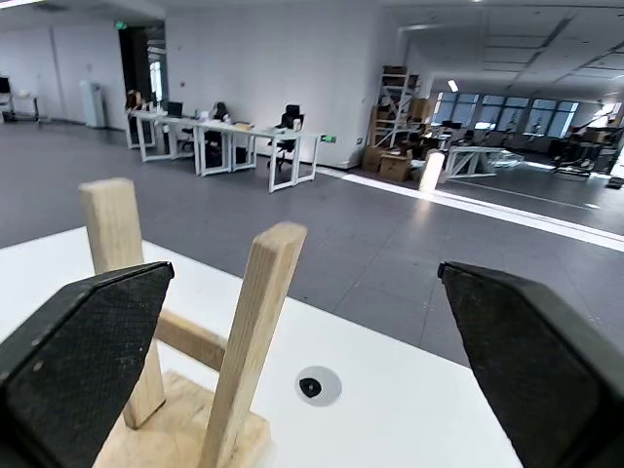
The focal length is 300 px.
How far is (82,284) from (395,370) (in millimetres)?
400

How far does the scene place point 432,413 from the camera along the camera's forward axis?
0.35m

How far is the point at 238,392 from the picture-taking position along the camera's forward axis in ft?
0.55

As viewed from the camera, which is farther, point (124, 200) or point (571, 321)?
point (124, 200)

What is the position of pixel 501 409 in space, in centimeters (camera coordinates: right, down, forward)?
(4.5, 3.6, 6.9)

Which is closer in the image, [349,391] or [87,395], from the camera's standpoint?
[87,395]

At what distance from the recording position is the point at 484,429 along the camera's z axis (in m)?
0.33

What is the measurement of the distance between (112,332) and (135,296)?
12 millimetres

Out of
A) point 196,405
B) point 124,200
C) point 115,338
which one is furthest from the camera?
point 196,405

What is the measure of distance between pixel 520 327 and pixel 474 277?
0.02 metres

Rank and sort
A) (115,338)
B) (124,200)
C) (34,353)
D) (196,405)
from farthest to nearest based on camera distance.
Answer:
(196,405), (124,200), (115,338), (34,353)

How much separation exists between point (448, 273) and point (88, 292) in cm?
9.7

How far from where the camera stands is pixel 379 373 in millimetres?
393

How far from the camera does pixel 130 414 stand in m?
0.27

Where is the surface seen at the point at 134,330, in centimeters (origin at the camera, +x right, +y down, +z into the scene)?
(-4.7, 2.1, 8.0)

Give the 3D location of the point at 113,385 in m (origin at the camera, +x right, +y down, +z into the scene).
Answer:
(-0.047, 0.032, 0.072)

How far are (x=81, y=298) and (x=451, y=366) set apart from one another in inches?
17.91

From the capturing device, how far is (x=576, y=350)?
5.0 cm

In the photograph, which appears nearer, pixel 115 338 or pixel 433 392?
pixel 115 338

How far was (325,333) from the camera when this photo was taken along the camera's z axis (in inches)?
17.82

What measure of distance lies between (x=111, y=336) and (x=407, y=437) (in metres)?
0.34

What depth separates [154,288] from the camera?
9.1 centimetres

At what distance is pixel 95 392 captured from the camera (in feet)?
0.21
